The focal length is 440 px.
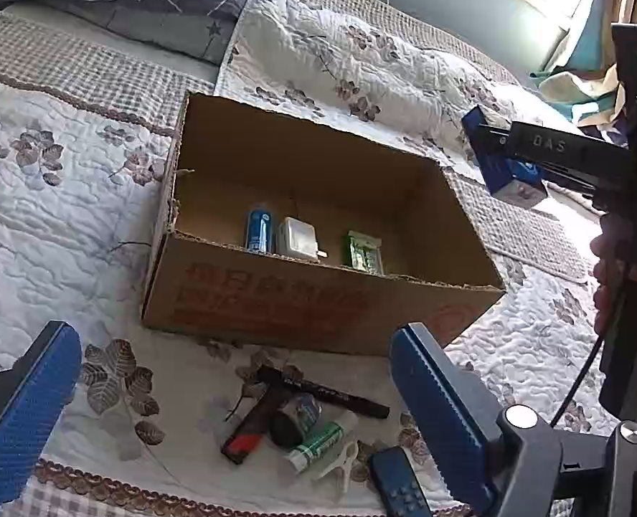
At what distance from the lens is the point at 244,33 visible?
70.7cm

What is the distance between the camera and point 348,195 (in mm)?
562

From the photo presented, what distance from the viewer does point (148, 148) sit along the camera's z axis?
495 millimetres

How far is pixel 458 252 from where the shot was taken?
486 mm

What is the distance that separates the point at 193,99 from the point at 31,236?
0.711 feet

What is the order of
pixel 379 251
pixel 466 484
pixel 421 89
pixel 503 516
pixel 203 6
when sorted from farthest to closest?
pixel 421 89 → pixel 203 6 → pixel 379 251 → pixel 466 484 → pixel 503 516

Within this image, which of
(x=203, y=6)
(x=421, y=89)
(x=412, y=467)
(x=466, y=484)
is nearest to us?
(x=466, y=484)

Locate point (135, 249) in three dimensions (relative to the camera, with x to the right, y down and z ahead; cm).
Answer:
(-17.5, -0.7, 39.9)

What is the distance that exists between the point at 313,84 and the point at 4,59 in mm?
539

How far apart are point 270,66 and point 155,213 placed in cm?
43.5

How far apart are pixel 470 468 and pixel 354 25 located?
90.1cm

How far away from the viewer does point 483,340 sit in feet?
1.81

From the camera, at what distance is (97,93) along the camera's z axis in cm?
51.6

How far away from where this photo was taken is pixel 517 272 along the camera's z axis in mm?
700

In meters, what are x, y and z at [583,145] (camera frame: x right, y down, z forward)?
(0.141, -0.052, 0.194)

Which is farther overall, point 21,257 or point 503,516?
point 21,257

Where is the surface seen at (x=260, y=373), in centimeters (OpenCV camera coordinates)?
(-4.8, 10.1, 37.5)

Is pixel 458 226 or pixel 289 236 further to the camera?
pixel 458 226

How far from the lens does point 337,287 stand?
0.34 meters

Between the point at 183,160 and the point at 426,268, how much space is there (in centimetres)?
31.7

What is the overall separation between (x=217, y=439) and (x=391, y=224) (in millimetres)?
379

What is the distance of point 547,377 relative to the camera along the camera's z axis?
561 mm

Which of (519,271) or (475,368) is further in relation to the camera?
(519,271)
